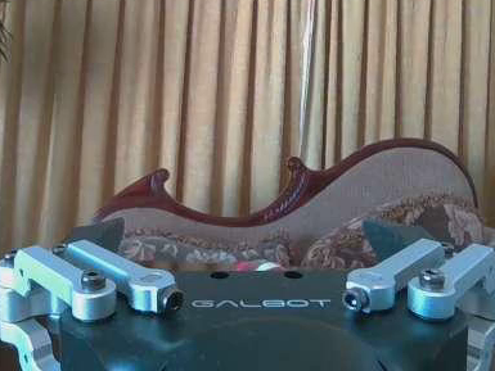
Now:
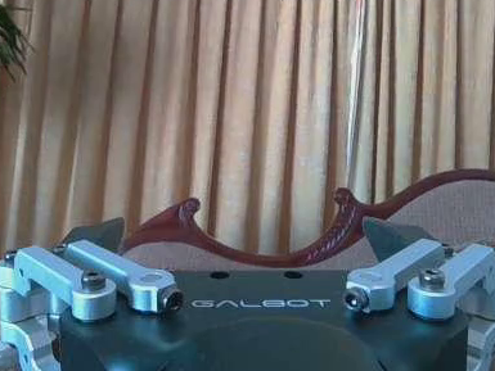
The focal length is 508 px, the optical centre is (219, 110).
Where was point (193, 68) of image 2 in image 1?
[160, 51]
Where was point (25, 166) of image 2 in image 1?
[4, 144]
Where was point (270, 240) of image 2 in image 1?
[232, 203]
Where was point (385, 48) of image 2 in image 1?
[333, 31]
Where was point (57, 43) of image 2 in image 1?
[31, 29]
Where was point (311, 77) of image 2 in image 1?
[267, 59]
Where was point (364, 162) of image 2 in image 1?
[315, 134]
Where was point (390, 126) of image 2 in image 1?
[338, 102]
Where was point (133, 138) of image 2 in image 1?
[105, 116]
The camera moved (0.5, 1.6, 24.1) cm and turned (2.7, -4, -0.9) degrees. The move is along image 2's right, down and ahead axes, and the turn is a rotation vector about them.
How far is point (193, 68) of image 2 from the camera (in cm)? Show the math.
Match in image 1: (160, 51)
Lens distortion: small
Corrected for the turn = (160, 51) rotated by (-2.7, 4, 0.9) degrees = (197, 75)
Shift in y = 75 - 68 = 7 px, too small to triangulate
Depth by eye ≈ 245.8 cm
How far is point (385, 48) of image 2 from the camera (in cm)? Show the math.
Match in image 1: (333, 31)
Lens distortion: small
Corrected for the turn = (333, 31) rotated by (-2.7, 4, 0.9) degrees = (371, 56)
Shift in x = 371 - 385 = -14 px
Pixels from centre = 371 - 219 = 152 px
Depth = (focal length · move right - pixels from centre · move ahead) / shift = (508 · 0.5 - 152 · 24.1) / (-14) = (254 - 3663.2) / (-14) = -3409.2 / (-14) = 243.5 cm
